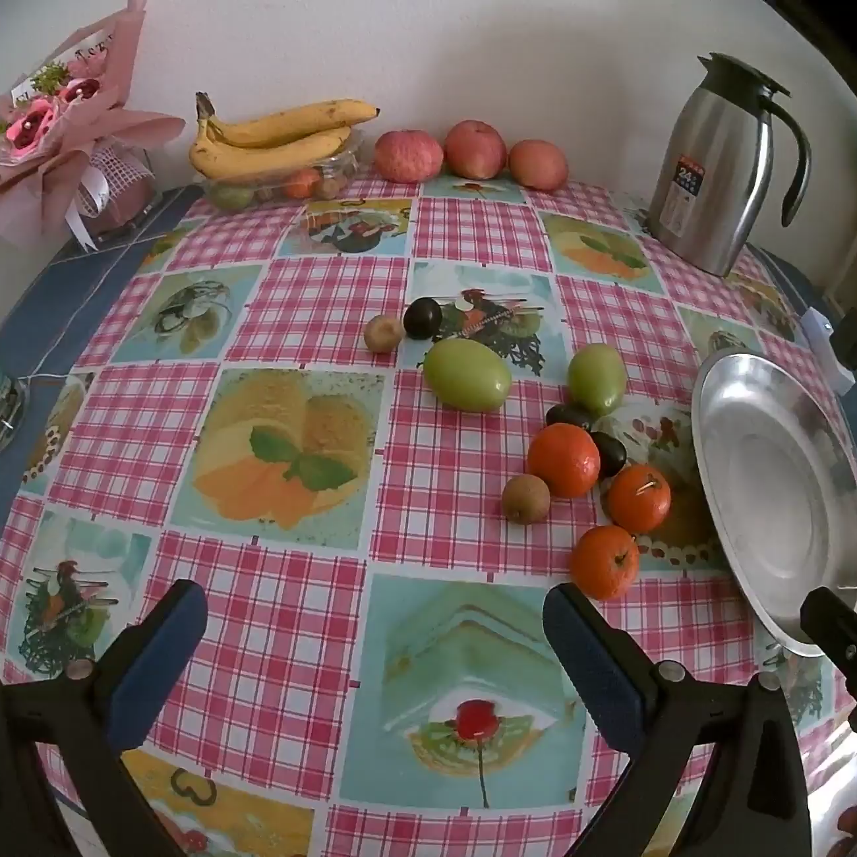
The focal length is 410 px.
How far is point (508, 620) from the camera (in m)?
0.18
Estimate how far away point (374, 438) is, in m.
0.24
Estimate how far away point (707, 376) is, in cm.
20.2
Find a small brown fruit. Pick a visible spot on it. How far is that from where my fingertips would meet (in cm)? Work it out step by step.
Where the fingertips would meet: pixel (370, 569), depth ≈ 13.1 cm
Small brown fruit: pixel (384, 331), depth ≈ 25.0 cm
Ahead = object depth - fingertip depth = 25.0 - 13.1 = 11.9 cm
Right of the fingertips ≈ 0.8 cm
Down from the fingertips ≈ -11.9 cm
Straight-line distance = sqrt(ahead^2 + right^2 + down^2) = sqrt(11.9^2 + 0.8^2 + (-11.9)^2) = 16.8 cm
